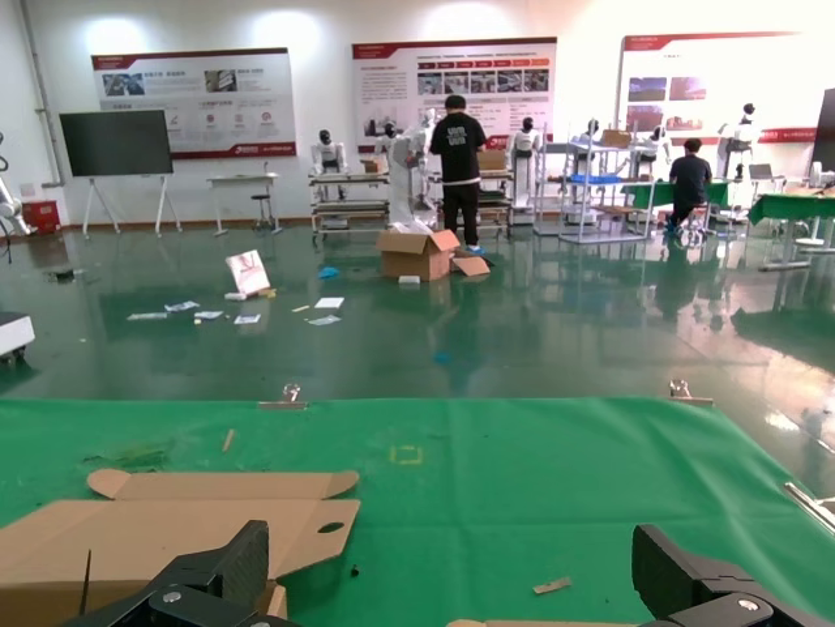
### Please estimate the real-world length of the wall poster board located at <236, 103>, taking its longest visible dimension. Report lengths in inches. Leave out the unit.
97.7

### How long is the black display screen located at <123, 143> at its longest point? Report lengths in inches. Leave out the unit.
50.5

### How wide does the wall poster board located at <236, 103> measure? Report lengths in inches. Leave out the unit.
52.7

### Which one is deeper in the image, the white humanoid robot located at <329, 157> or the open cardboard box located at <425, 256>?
white humanoid robot

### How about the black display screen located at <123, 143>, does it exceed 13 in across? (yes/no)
Yes

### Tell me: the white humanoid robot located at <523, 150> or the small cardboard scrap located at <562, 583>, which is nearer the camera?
small cardboard scrap

